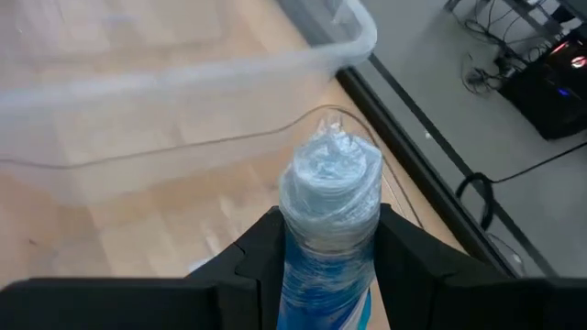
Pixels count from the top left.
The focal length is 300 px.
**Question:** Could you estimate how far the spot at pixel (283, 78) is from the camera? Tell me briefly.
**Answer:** 17.2 centimetres, roughly.

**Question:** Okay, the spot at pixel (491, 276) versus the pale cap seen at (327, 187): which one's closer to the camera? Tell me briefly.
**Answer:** The spot at pixel (491, 276) is the nearer one.

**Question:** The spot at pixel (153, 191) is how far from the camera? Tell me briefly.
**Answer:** Approximately 26.3 centimetres.

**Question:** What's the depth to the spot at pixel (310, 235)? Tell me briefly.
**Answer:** Looks like 8.8 centimetres.

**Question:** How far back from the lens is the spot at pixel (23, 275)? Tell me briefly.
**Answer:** Maybe 21.0 centimetres.

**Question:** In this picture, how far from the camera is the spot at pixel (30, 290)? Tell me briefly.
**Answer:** Maybe 3.4 centimetres.

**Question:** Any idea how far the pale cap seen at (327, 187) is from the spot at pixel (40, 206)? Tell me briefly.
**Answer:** I'd say 25.9 centimetres.

